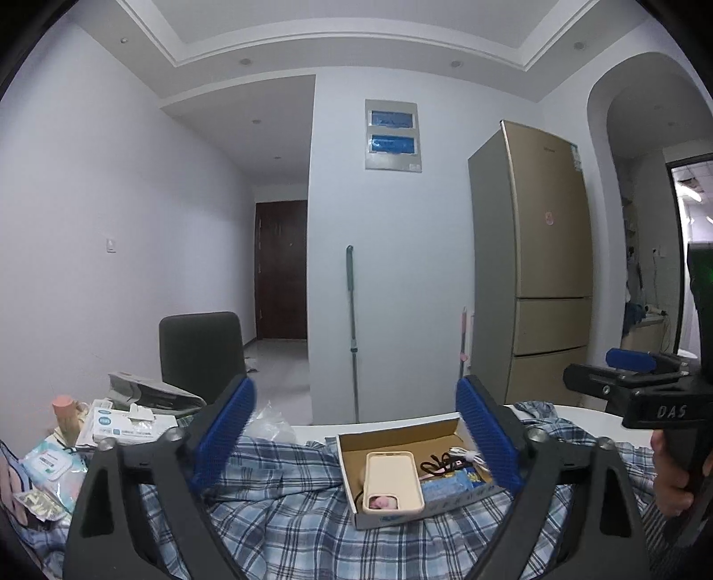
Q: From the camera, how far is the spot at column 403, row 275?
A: about 148.9 centimetres
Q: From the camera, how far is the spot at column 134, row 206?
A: about 134.9 centimetres
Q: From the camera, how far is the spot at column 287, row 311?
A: about 411.3 centimetres
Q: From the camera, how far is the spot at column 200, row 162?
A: about 218.8 centimetres
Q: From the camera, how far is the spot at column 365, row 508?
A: about 25.0 centimetres
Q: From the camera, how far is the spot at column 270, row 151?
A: about 273.3 centimetres
